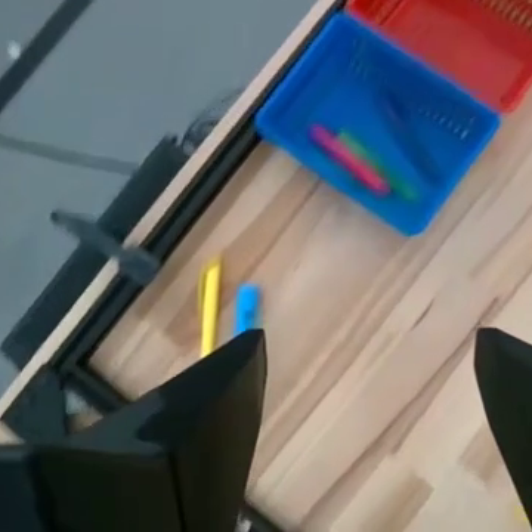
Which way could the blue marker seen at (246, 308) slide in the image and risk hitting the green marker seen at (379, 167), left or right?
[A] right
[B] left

[A]

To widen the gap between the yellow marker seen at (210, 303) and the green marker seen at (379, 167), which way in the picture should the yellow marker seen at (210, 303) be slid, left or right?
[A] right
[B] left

[B]

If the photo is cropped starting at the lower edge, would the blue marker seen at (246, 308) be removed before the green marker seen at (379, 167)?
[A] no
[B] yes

[B]

